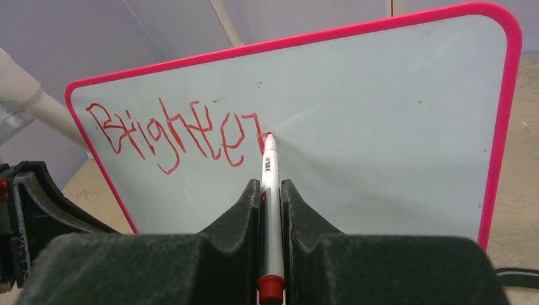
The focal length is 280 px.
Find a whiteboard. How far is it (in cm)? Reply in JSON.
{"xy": [379, 96], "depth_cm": 17.1}
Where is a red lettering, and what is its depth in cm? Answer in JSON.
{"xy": [227, 146], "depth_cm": 22.6}
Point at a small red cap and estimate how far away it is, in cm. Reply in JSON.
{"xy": [270, 282], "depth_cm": 8.6}
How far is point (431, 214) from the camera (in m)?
0.197
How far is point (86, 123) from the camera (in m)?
0.264
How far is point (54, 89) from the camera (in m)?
0.591
